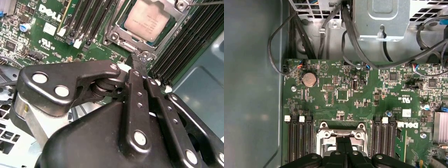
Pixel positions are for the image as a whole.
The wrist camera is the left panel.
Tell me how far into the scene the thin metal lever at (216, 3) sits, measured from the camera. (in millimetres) approximately 135 mm
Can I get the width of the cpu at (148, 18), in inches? approximately 1.7 in
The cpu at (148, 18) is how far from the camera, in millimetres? approximately 174 mm
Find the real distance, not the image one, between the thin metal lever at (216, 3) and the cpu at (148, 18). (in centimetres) approximately 6.6 cm
